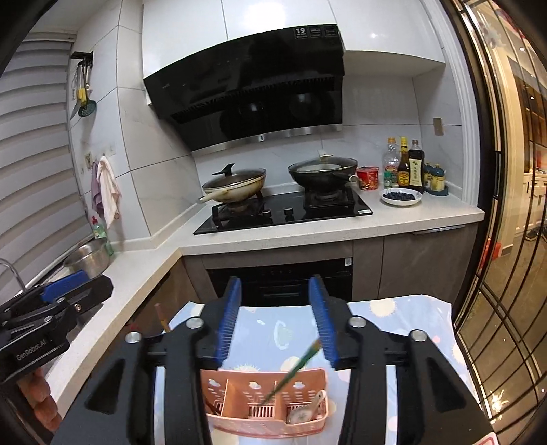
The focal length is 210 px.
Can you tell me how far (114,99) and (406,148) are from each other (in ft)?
4.60

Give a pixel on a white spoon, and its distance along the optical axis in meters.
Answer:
(309, 409), 0.218 meters

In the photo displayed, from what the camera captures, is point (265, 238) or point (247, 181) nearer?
point (265, 238)

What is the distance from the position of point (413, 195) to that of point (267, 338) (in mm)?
819

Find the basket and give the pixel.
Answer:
(269, 407)

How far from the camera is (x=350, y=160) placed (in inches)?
35.34

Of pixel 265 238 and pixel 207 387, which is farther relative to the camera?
pixel 265 238

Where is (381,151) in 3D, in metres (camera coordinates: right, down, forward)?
(0.634, -0.468, 1.083)

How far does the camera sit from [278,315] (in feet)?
1.51

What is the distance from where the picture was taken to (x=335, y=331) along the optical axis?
76 millimetres

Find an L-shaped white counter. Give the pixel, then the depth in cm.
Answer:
(143, 274), 64.1 cm

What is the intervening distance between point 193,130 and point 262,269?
2.783 feet

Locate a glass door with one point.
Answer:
[513,239]

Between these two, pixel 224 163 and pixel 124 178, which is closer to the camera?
pixel 124 178

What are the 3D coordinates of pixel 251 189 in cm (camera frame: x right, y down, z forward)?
(-10.7, -18.3, 94.1)

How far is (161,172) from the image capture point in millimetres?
914

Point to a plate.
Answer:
[402,198]

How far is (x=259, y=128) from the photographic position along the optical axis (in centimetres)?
105.8

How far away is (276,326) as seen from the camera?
0.44 m

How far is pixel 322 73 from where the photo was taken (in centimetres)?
68.1

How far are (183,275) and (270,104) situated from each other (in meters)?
0.91

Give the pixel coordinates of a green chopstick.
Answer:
(293, 371)

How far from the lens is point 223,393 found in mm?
241
